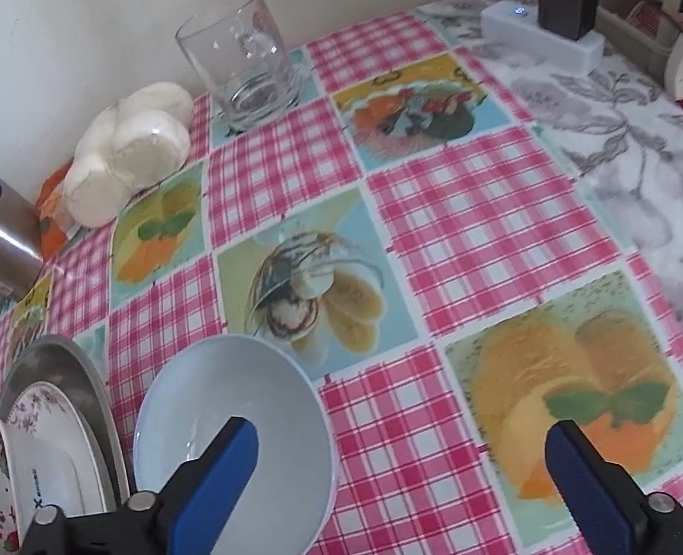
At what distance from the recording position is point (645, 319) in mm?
160

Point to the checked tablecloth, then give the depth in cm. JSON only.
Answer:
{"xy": [454, 221], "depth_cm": 22.2}

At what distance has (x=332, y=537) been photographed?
0.167 metres

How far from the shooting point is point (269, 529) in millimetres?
148

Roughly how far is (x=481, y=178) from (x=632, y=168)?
0.110 meters

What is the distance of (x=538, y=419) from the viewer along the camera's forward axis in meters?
0.160

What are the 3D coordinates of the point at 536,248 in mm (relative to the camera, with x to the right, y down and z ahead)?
(110, -18, 199)

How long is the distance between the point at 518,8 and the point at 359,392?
1.187ft

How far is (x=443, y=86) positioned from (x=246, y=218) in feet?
0.617

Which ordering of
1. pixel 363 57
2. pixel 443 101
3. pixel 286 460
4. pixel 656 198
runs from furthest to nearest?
pixel 363 57 → pixel 443 101 → pixel 656 198 → pixel 286 460

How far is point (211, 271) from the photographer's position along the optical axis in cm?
26.9

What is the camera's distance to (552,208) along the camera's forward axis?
0.207m

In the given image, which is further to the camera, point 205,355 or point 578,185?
point 578,185

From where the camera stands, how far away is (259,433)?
7.03 inches

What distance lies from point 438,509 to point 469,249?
0.142 metres

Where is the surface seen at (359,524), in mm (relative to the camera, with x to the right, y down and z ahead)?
(5, 123, 166)

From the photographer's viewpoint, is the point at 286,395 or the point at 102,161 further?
the point at 102,161

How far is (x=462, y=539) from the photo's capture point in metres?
0.147
